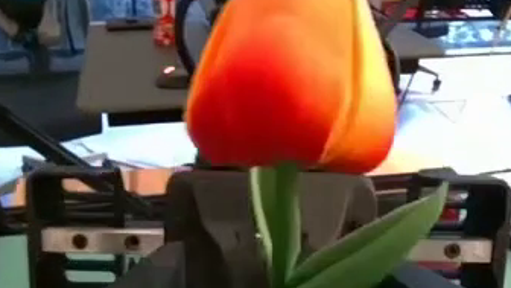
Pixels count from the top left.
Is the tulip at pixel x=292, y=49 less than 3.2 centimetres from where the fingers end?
no
